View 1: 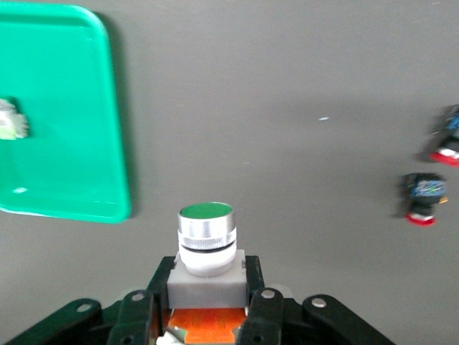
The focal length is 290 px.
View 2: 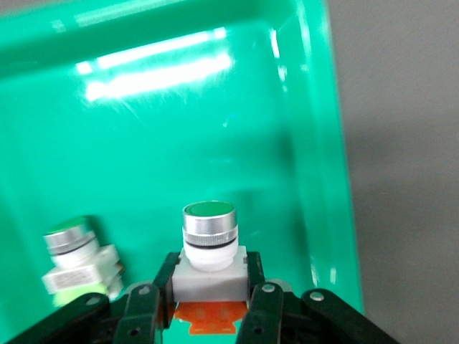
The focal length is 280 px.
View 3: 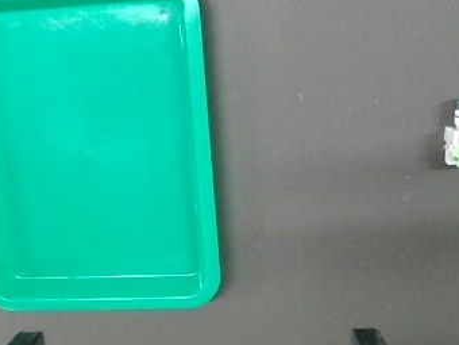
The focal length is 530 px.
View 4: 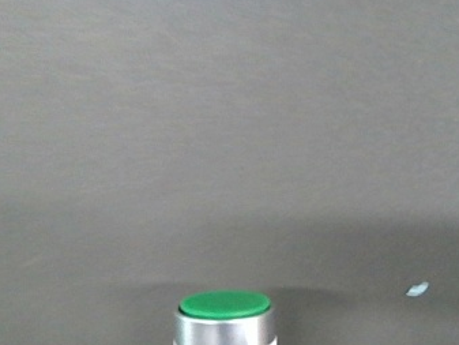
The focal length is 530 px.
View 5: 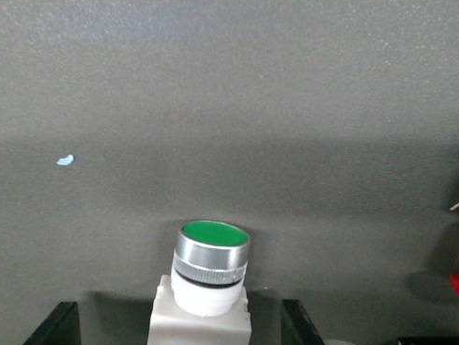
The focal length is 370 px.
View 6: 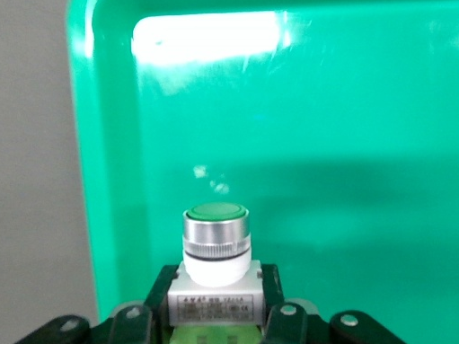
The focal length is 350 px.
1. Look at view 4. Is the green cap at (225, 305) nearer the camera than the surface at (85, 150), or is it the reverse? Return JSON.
{"estimate": "green cap at (225, 305)"}
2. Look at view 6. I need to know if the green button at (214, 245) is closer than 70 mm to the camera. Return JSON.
{"estimate": false}
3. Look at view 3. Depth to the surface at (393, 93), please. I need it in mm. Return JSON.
{"estimate_mm": 498}
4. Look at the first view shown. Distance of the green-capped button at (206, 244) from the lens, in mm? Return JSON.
{"estimate_mm": 126}
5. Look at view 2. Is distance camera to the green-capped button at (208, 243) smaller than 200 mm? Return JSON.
{"estimate": true}
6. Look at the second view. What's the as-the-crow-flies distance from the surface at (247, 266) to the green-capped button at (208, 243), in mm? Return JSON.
{"estimate_mm": 28}
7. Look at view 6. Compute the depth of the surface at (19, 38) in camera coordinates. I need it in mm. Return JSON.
{"estimate_mm": 215}
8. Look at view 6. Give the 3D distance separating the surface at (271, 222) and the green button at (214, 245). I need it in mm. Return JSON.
{"estimate_mm": 89}
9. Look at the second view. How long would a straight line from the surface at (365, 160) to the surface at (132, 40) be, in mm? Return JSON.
{"estimate_mm": 172}
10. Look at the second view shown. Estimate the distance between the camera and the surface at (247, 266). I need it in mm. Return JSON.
{"estimate_mm": 140}
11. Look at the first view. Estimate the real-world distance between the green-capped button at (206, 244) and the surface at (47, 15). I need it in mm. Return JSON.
{"estimate_mm": 406}
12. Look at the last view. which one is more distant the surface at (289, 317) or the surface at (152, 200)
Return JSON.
{"estimate": "surface at (152, 200)"}
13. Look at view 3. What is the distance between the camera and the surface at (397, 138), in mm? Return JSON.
{"estimate_mm": 509}
